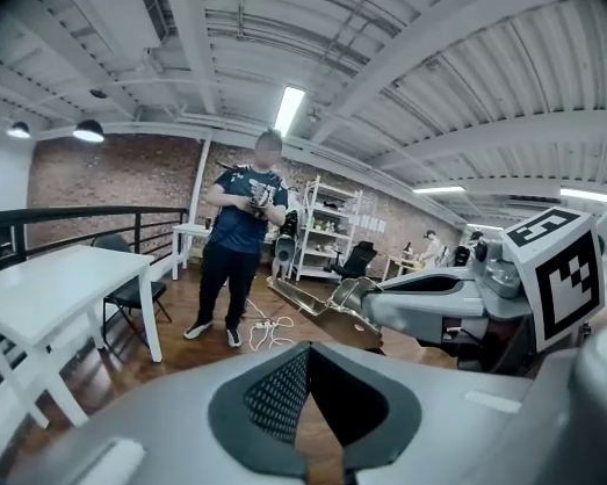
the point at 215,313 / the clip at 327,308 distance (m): 2.01
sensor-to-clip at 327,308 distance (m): 0.15
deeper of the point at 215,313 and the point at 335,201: point at 335,201
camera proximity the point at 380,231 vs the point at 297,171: point at 297,171
